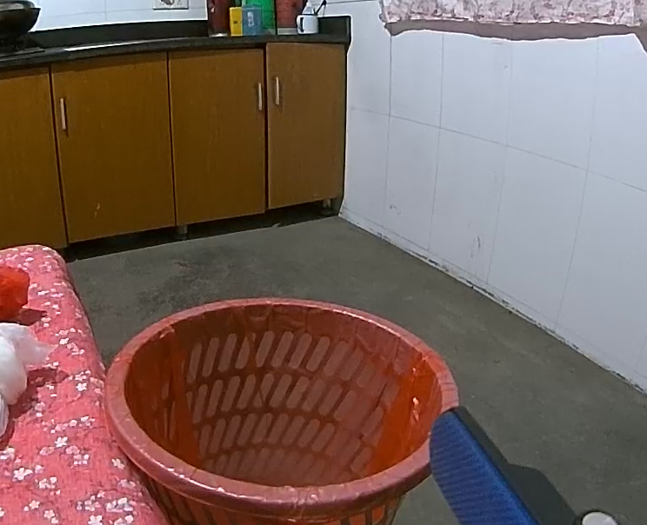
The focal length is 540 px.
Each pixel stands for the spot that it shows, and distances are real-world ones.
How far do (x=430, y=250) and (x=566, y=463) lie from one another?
1.022m

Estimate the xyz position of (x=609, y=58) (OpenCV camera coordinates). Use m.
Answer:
(0.739, -0.495, 1.131)

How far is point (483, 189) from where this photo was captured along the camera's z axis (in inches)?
63.43

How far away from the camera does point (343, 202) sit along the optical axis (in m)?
2.293

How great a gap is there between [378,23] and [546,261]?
3.421ft

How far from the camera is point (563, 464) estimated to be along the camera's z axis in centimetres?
97.9

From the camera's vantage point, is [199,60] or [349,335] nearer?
[349,335]

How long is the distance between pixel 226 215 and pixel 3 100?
3.099ft

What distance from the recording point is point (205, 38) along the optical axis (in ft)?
5.753

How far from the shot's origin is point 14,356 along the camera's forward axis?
0.340 metres

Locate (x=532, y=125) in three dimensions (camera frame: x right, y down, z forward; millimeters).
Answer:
(603, -378, 1397)

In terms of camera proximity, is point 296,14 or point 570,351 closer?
point 570,351

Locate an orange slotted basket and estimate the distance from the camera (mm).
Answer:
[276,397], 553 mm

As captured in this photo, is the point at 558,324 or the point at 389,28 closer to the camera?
the point at 558,324

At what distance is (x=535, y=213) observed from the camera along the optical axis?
4.789ft

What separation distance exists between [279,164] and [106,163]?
677mm

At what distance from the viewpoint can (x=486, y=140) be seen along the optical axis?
1555 mm

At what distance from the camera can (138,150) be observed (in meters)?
1.758
